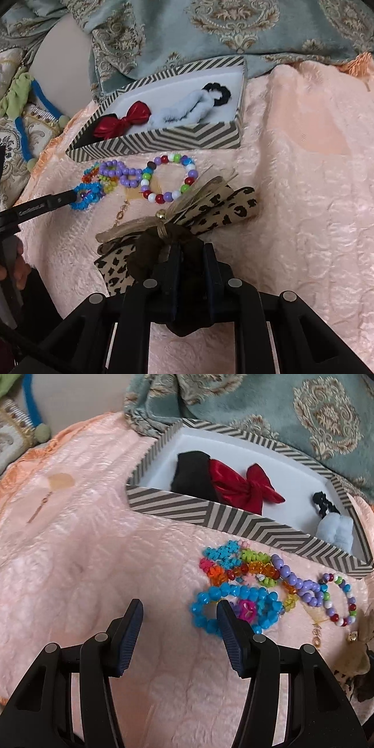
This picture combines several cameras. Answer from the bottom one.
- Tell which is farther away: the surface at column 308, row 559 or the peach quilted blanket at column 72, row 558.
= surface at column 308, row 559
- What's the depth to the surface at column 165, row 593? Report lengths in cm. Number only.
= 13.4
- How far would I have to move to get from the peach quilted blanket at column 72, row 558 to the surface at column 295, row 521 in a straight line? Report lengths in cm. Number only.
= 25.3
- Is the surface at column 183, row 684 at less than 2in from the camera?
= no
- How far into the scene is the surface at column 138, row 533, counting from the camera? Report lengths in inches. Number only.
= 6.3
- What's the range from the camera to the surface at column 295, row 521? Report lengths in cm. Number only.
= 19.6
